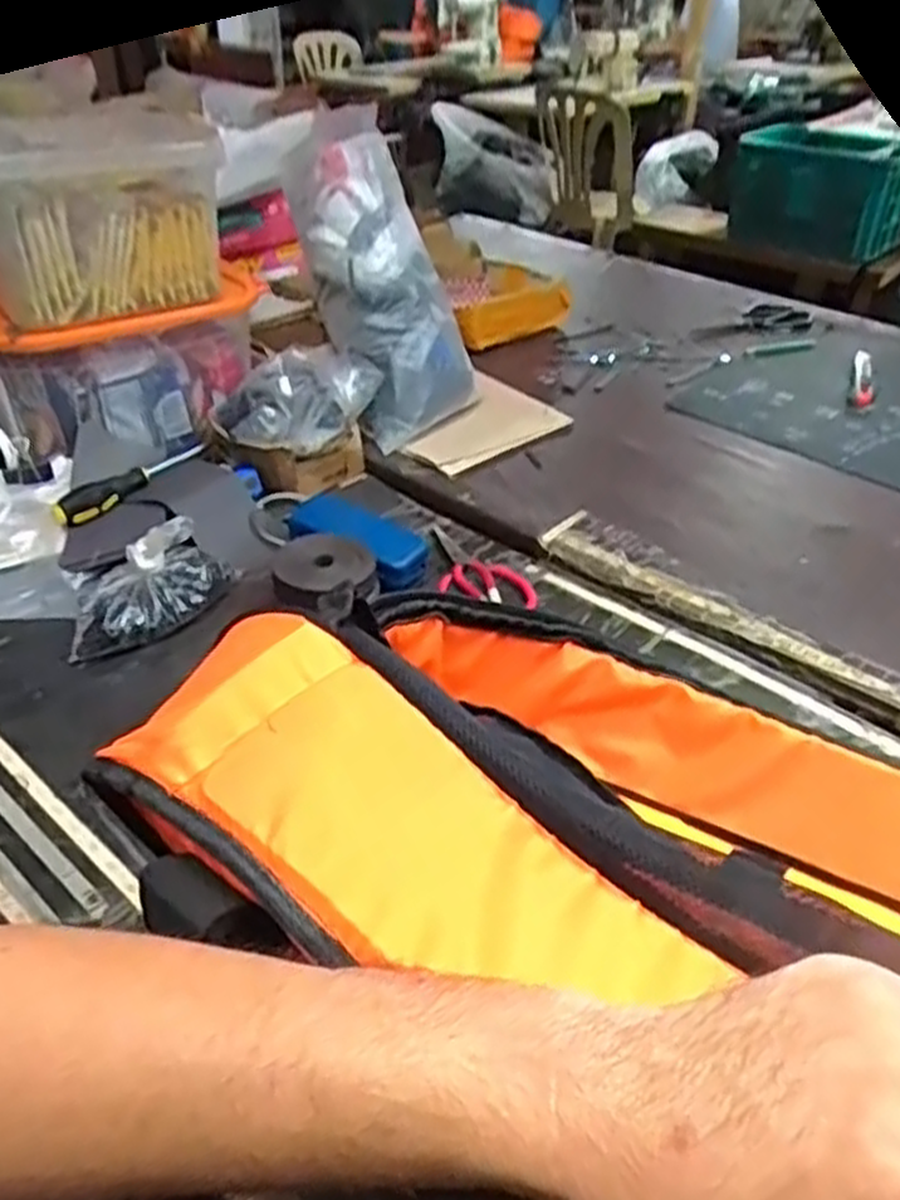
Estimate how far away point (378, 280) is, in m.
1.071
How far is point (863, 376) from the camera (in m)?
1.306
